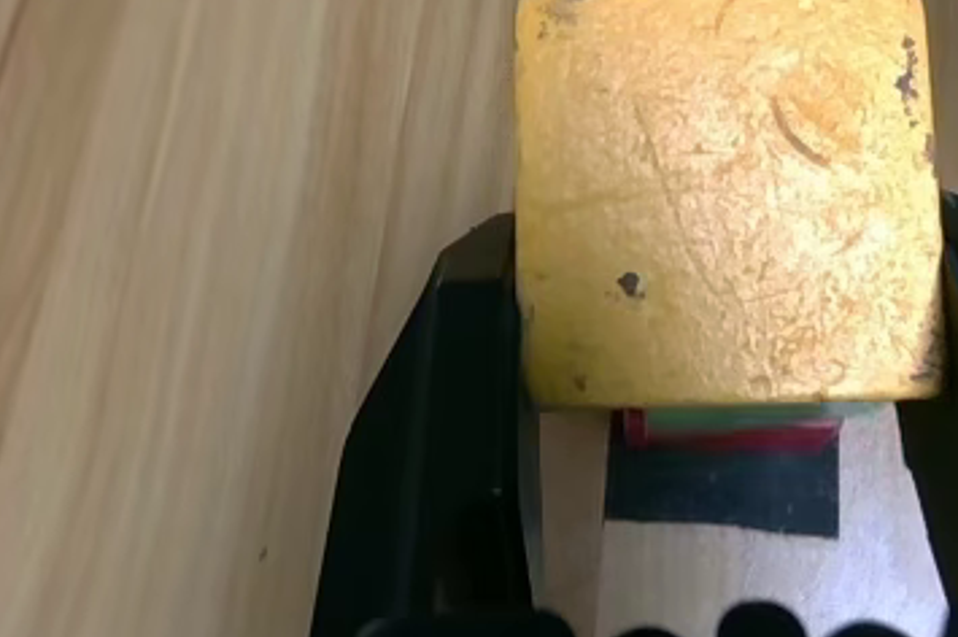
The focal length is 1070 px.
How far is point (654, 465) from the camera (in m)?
0.231
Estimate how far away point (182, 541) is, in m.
0.230
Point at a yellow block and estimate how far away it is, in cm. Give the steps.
Position in the image: (724, 184)
Edge pixels: (516, 194), (934, 179)
Size in pixels = √((934 - 516)² + (194 - 179)²) = 418 px
True size ≈ 4.0 cm
Distance = focal length × true size / size in pixels = 1070 × 4.0 / 418 = 10.2 cm
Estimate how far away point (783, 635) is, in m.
0.063
